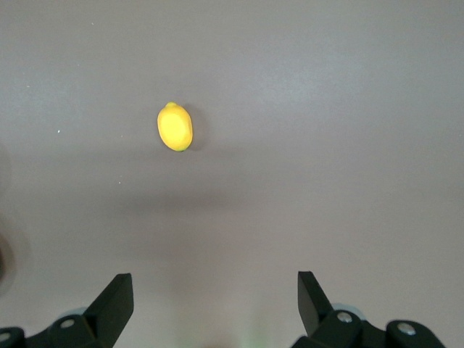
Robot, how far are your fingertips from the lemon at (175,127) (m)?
Around 0.379 metres.
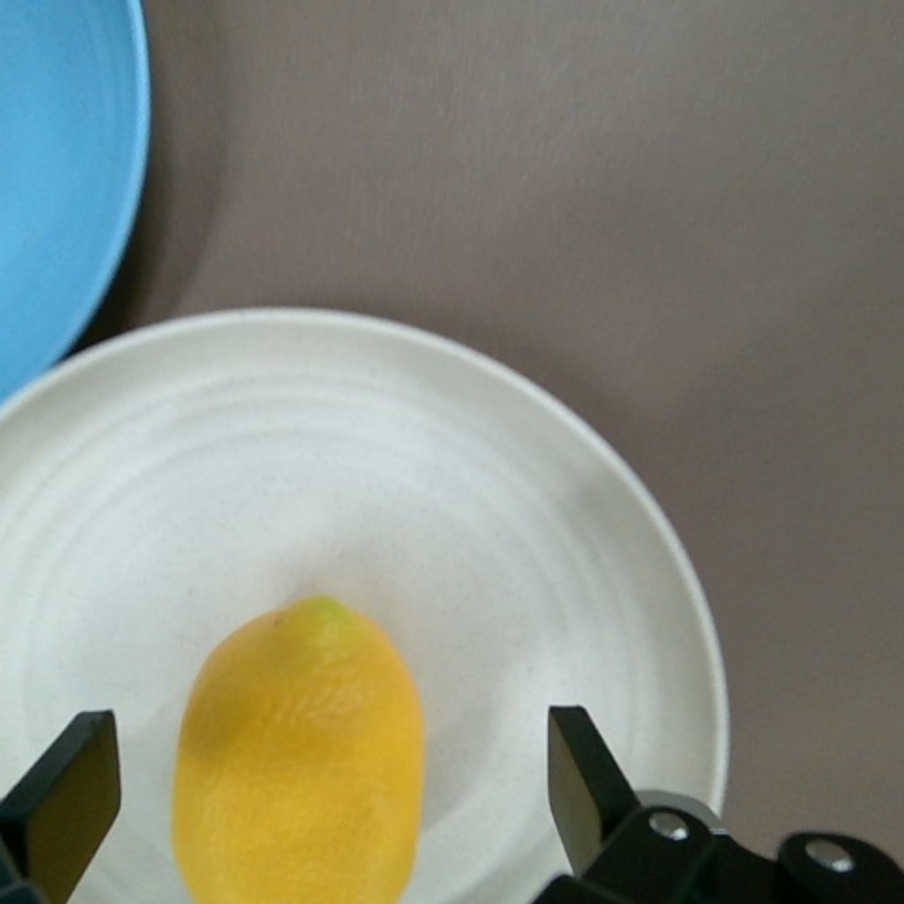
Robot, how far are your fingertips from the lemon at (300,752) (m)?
Around 0.010 metres.
